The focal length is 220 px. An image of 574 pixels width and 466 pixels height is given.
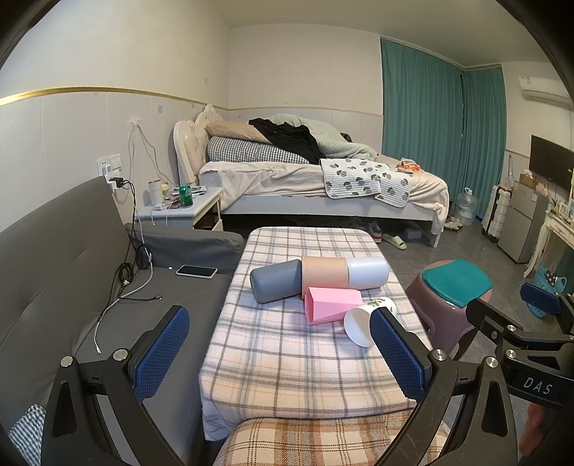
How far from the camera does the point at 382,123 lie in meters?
2.453

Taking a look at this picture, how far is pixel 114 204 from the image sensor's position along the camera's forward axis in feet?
2.380

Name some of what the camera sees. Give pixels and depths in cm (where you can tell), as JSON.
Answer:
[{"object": "cup", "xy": [362, 322], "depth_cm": 32.2}, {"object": "grey sofa", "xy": [72, 269]}, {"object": "phone", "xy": [196, 271], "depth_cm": 84.0}]

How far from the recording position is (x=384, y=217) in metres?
1.512

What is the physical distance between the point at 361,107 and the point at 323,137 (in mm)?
1233

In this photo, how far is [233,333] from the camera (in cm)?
36.1

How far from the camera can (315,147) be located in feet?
5.344

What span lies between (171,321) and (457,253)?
2.212m

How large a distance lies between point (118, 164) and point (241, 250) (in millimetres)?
771

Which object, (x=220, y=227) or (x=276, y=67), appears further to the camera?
(x=276, y=67)

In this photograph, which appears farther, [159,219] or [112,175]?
[159,219]

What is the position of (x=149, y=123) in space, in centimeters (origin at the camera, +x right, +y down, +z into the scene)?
(-78.6, -74.3, 102.2)

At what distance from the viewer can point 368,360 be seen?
300 millimetres

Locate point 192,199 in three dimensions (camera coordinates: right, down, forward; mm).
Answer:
(-448, -243, 1067)

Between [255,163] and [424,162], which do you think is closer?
[255,163]

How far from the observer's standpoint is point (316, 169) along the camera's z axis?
4.773 feet

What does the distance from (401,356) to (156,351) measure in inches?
3.91

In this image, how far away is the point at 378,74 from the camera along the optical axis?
209.6 centimetres
